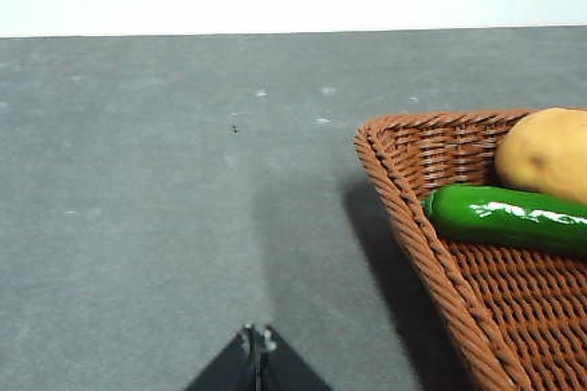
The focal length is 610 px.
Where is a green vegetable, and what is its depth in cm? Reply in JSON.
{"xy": [467, 214], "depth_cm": 33.2}
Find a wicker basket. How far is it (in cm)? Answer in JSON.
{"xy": [564, 342], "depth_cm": 27.8}
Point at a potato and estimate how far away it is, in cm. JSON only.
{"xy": [579, 155], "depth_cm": 32.3}
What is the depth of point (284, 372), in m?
0.106
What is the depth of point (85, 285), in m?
0.332
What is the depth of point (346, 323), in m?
0.308
